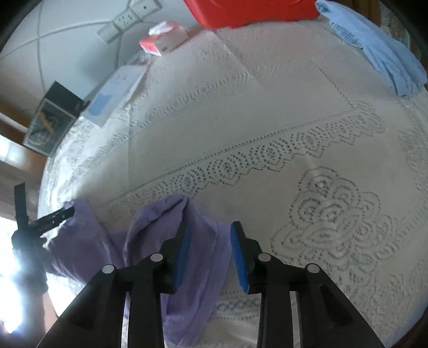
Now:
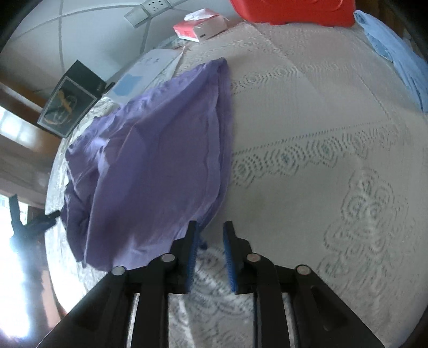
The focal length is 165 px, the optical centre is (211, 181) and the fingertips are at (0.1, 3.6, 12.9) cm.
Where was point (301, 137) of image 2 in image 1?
[244, 144]
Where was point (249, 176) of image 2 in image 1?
[193, 187]
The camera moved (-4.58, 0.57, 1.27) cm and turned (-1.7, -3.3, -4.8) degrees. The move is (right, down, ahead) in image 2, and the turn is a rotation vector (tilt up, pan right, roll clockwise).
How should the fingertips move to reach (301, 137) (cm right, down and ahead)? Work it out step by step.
Match in image 1: (244, 144)
Lens distortion: too large to triangulate
Depth by eye ≈ 14.7 cm
Right of the camera ≈ 9.2 cm
Down from the camera ≈ -4.5 cm
From the fingertips = (right, down, depth) − fingertips = (9.2, -4.5, 14.7) − (0.1, 3.6, 12.9) = (9.1, -8.1, 1.8) cm
Between the fingers? no
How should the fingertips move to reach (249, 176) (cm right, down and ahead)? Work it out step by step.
Match in image 1: (193, 187)
Lens distortion: small
Corrected for the turn = (193, 187) rotated by (1.7, 3.3, 4.8) degrees = (202, 181)
Parallax in x = 202 − 249 = -47 px
Pixels from centre = 202 − 211 = -9 px
Depth = (focal length × move right − pixels from centre × move ahead) / parallax = (165 × (-4.58) − (-9) × 1.27) / (-47) = (-755.7 − (-11.43)) / (-47) = -744.27 / (-47) = 15.8 cm
Right of the camera = (x − centre x) × depth / focal length = (249 − 211) × 15.8 / 165 = 3.6 cm
Down from the camera = (y − centre y) × depth / focal length = (176 − 181) × 15.8 / 165 = -0.5 cm
From the fingertips = (right, down, depth) − fingertips = (3.6, -0.5, 15.8) − (0.1, 3.6, 12.9) = (3.5, -4.1, 2.9) cm
Between the fingers? no
